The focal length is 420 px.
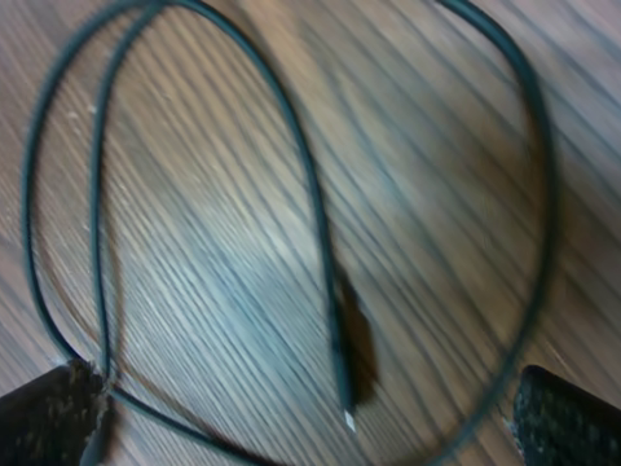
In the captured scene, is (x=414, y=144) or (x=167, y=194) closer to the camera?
(x=414, y=144)

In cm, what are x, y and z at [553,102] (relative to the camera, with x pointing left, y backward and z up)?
(-6.5, -11.2, 3.5)

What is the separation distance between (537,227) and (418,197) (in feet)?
0.112

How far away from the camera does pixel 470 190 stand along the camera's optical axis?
0.122 meters

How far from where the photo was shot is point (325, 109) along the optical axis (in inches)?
5.26

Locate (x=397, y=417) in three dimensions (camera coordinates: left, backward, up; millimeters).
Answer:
(-30, -142, -63)

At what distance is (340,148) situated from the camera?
13.4cm

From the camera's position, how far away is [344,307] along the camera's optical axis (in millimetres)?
142

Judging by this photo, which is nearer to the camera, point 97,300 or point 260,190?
point 260,190

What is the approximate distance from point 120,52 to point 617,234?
0.571ft

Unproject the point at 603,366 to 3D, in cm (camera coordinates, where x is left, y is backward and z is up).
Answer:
(-8.3, -11.8, -3.8)

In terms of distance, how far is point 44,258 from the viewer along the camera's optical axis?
189 mm

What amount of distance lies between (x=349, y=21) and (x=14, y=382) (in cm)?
23.0

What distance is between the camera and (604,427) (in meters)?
0.067

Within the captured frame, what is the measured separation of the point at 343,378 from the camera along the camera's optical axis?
14.3 cm

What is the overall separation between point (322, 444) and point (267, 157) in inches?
4.17

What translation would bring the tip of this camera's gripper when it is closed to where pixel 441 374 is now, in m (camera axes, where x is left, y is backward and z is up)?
(-0.042, -0.040, -0.011)

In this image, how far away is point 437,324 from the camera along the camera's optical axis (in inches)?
5.21

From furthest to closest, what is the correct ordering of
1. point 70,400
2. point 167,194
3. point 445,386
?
point 167,194 > point 445,386 > point 70,400

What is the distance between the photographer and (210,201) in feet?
0.505

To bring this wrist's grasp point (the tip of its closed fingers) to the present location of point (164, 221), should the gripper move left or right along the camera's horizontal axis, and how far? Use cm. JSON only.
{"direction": "left", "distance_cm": 5.7}

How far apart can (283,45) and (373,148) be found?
44mm

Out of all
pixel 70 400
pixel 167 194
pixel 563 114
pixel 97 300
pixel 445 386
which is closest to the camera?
pixel 70 400

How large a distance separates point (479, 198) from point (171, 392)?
14.3cm

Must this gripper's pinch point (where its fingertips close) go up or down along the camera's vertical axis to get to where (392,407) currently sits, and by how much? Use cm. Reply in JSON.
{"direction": "down", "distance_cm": 2.5}

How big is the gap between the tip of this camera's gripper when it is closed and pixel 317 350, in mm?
54

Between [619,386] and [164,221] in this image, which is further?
[164,221]
